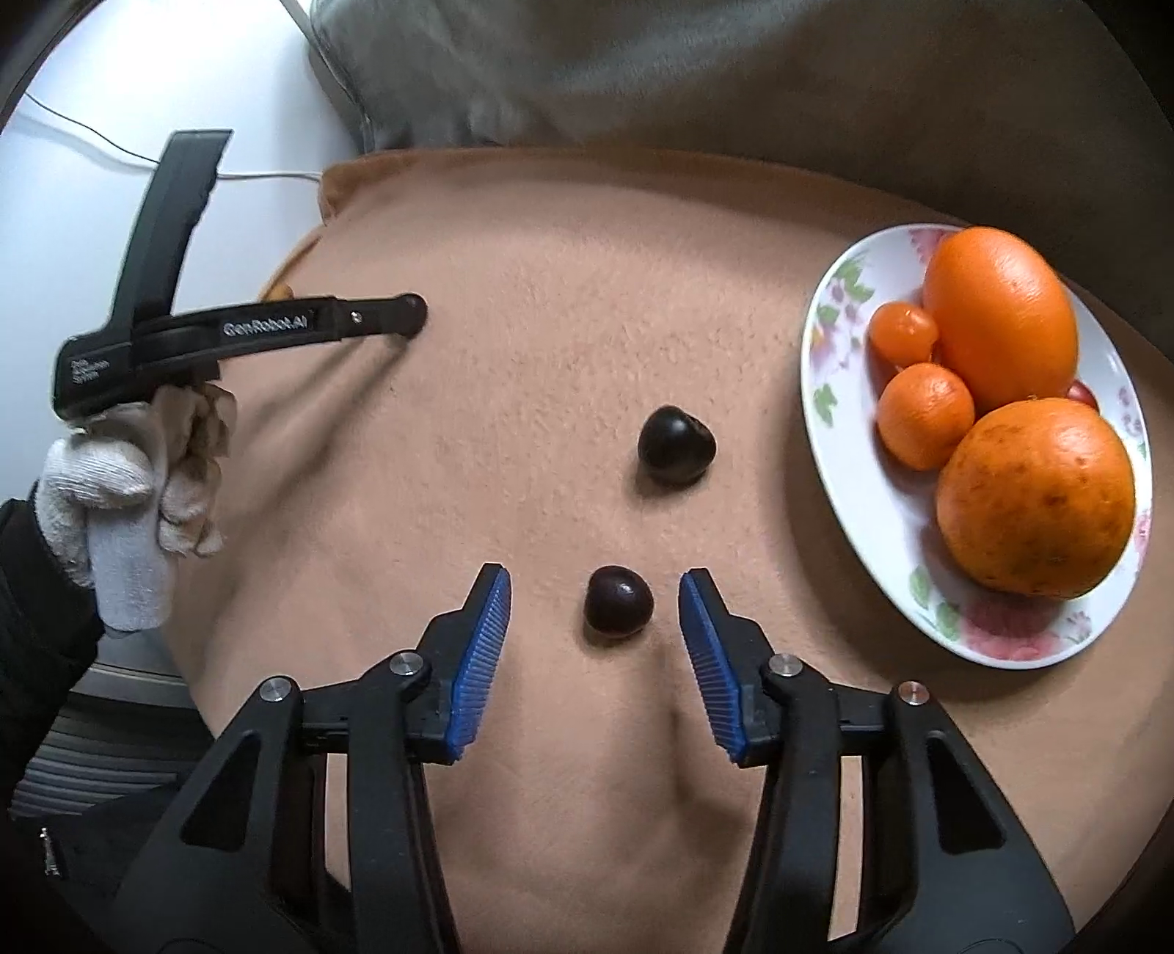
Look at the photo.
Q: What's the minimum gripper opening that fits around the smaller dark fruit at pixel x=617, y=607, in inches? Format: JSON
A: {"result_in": 0.9}
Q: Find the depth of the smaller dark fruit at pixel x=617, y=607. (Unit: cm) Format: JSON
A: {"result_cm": 13.6}
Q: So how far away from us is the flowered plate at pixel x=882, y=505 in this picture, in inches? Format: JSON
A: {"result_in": 4.8}
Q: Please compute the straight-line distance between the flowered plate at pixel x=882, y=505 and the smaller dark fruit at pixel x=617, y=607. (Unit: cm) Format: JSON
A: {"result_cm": 9.1}
